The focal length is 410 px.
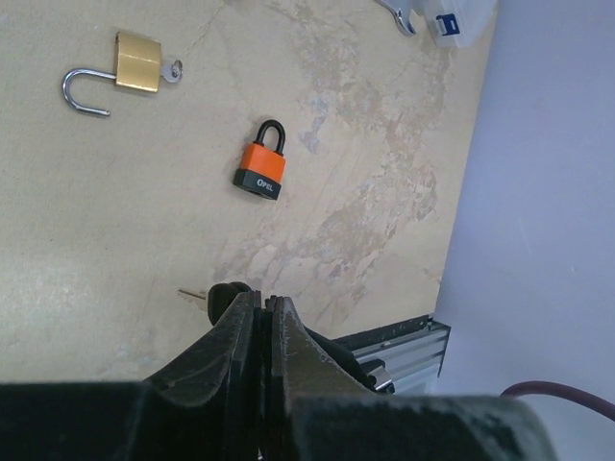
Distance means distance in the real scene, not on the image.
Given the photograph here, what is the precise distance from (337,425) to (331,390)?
4.1 cm

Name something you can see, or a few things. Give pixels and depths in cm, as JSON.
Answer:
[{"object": "brass padlock", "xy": [136, 62], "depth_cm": 29.3}, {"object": "orange-and-black padlock", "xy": [262, 165], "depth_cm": 38.3}]

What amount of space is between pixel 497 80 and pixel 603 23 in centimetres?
15.0

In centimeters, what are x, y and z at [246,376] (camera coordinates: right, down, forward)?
(-1.3, 3.2, 8.9)

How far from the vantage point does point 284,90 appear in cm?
40.6

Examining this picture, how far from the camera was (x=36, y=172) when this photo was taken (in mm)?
277

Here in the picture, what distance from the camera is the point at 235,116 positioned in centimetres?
37.5

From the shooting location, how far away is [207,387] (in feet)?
0.22

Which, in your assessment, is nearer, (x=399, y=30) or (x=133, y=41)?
(x=133, y=41)

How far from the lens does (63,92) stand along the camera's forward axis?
27.6cm

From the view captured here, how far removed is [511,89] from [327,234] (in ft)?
1.42

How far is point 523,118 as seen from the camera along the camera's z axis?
2.203 feet

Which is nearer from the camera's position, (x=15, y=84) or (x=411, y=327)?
(x=15, y=84)

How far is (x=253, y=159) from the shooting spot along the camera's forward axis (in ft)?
1.24

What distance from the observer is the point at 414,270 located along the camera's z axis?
0.65m

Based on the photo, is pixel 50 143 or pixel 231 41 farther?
pixel 231 41

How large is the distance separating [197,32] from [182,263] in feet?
0.65

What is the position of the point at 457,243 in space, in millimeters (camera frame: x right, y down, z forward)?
(266, 23, 744)
